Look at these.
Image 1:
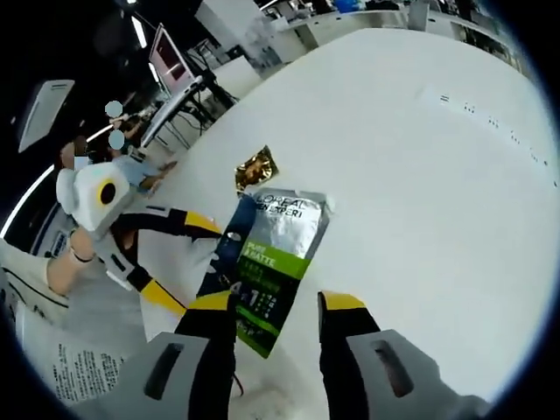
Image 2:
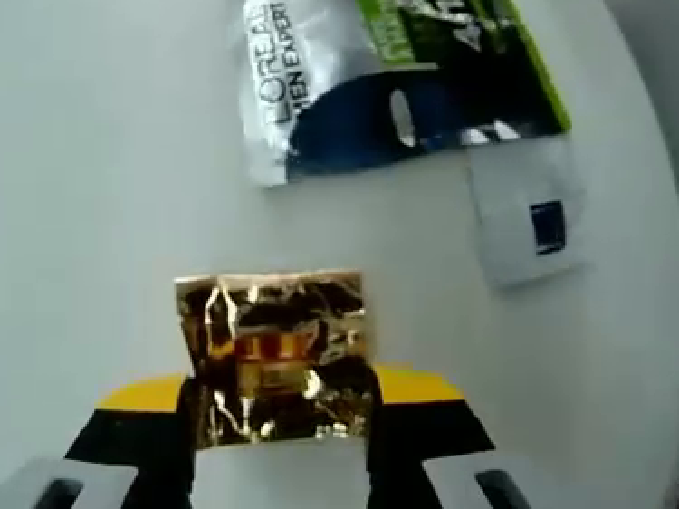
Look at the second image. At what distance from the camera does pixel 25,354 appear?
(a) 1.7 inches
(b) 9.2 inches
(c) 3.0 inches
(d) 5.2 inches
(d)
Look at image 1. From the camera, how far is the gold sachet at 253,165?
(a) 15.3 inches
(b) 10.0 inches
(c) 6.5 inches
(b)
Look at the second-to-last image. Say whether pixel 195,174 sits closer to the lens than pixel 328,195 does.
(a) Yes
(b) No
(b)
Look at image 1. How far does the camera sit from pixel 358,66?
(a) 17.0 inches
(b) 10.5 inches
(b)
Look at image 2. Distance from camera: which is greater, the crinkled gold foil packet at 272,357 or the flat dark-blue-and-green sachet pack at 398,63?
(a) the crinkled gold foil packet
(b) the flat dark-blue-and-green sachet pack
(b)
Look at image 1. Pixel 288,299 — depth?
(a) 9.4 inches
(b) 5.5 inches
(b)
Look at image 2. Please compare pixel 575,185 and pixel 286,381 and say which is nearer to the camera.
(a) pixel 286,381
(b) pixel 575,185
(a)
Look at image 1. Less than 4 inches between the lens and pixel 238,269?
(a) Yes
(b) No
(b)
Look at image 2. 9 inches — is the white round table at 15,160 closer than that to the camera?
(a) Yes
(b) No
(a)
